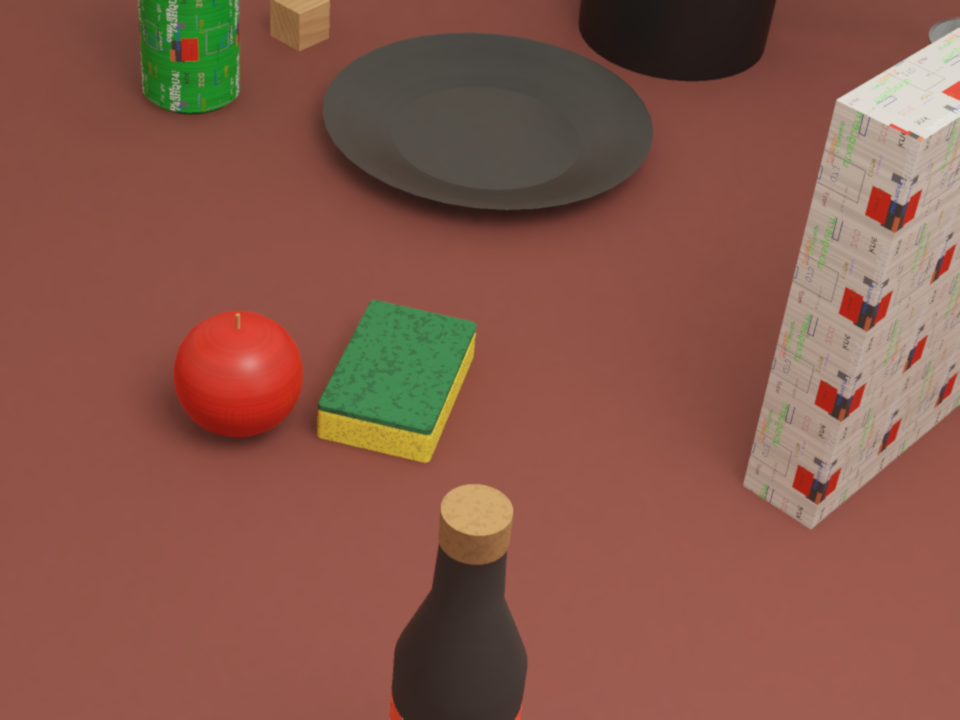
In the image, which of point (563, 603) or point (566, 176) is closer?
point (563, 603)

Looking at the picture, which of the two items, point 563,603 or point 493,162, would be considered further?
point 493,162

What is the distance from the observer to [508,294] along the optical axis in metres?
1.208

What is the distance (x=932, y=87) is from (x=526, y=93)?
54.1 cm

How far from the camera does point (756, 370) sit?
116.5 cm

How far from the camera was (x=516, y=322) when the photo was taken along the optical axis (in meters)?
1.185

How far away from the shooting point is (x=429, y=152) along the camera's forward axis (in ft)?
4.372

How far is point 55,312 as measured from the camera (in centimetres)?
115.4

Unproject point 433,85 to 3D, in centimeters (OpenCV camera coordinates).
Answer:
(-3.8, -22.3, 140.6)

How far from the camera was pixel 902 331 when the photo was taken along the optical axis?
39.17 inches

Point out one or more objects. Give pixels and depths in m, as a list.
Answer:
- bottle (464, 621): 0.733 m
- plate (487, 121): 1.374 m

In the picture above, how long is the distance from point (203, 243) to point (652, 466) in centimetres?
36.8

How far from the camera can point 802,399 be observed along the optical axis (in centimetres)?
100.8

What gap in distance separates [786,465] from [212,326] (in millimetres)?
356

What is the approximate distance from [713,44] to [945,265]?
49.4 cm

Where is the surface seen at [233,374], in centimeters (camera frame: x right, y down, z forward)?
(-14.6, 0.9, 102.6)

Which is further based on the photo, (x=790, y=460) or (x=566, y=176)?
(x=566, y=176)

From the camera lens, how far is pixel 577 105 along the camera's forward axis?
1.395 m
